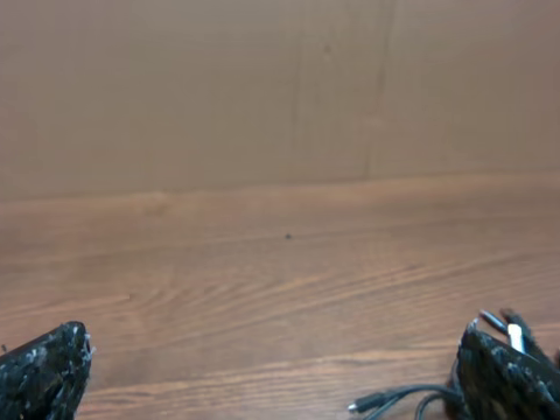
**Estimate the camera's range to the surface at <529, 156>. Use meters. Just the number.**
0.771

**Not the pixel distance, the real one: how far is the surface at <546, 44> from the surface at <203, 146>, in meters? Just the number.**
0.623

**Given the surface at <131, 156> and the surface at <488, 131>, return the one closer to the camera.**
surface at <131, 156>

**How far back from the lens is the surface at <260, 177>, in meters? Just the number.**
0.688

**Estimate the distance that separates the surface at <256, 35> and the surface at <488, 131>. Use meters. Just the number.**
0.475

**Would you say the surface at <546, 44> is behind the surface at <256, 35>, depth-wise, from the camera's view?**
yes

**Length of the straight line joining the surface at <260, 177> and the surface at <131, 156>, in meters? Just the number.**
0.222

